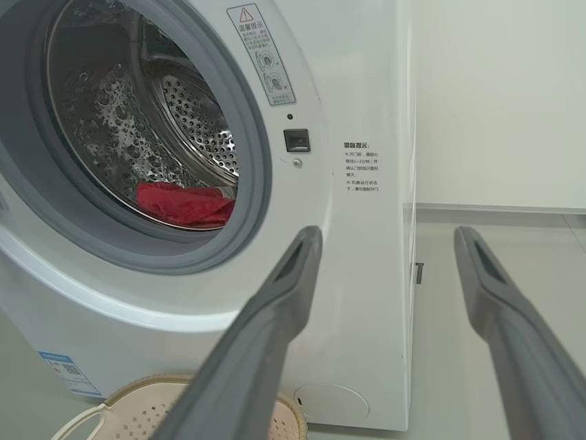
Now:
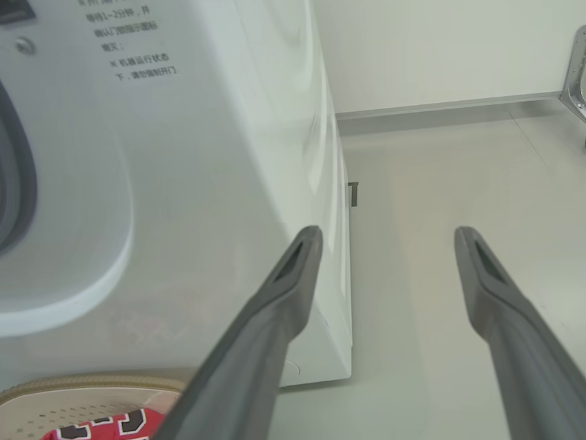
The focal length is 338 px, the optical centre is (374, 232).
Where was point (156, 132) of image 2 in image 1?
[353, 218]
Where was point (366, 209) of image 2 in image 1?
[430, 288]
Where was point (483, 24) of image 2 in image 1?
[549, 149]
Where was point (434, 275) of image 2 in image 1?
[488, 356]
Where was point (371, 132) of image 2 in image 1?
[439, 221]
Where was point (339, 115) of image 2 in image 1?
[418, 204]
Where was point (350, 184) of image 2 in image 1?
[416, 263]
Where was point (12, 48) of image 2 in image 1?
[290, 163]
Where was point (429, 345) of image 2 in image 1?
[479, 417]
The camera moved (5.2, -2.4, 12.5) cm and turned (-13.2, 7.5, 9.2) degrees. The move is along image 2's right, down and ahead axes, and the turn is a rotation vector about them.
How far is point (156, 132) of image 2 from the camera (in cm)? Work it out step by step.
Same point in image 1: (353, 218)
Lens distortion: small
Without the rotation = (353, 218) rotated by (13.2, -7.5, -9.2) degrees = (298, 145)
Disparity in x = 298 - 156 = 142 px
Pixels from centre = 298 - 374 = -76 px
Depth = (focal length * move right - pixels from centre * move ahead) / disparity = (338 * 5.2 - (-76) * 12.5) / 142 = (1757.6 - (-950)) / 142 = 2707.6 / 142 = 19.1 cm
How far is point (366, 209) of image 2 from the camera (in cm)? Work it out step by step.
Same point in image 1: (430, 288)
Lens distortion: small
Without the rotation = (430, 288) rotated by (13.2, -7.5, -9.2) degrees = (387, 204)
Disparity in x = 387 - 366 = 21 px
Pixels from centre = 387 - 374 = 13 px
Depth = (focal length * move right - pixels from centre * move ahead) / disparity = (338 * 5.2 - 13 * 12.5) / 21 = (1757.6 - 162.5) / 21 = 1595.1 / 21 = 76.0 cm
